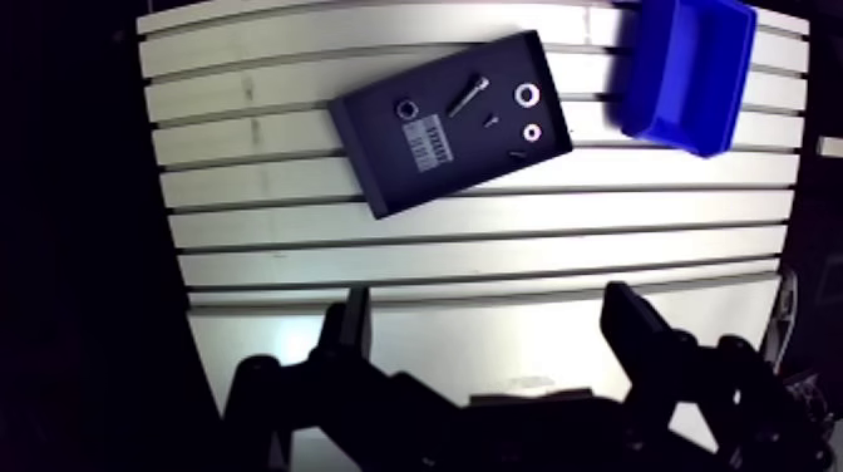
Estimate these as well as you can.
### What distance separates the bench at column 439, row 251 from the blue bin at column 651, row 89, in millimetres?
I'd say 279 millimetres.

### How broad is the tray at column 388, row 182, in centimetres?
Probably around 12.9 centimetres.

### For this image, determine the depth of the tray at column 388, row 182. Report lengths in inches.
Its depth is about 19.1 inches.

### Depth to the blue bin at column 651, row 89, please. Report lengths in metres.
0.394 metres from the camera.

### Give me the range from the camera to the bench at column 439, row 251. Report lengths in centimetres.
Roughly 52.3 centimetres.

